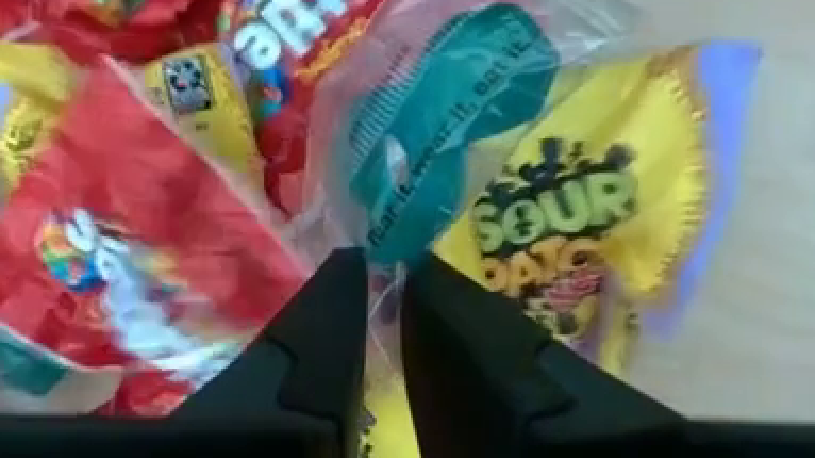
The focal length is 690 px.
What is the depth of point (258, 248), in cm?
14.8
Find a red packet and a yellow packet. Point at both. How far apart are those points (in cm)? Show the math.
Red packet: pixel (132, 271), depth: about 15.0 cm
Yellow packet: pixel (190, 79), depth: about 15.1 cm
Gap in the image plane: about 4.4 cm
Depth gap = 15.1 - 15.0 = 0.1 cm
Straight-line distance = sqrt(gap in the image plane^2 + depth gap^2) = sqrt(4.4^2 + 0.1^2) = 4.4 cm
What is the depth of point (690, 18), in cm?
14.5
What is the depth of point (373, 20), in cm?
14.1
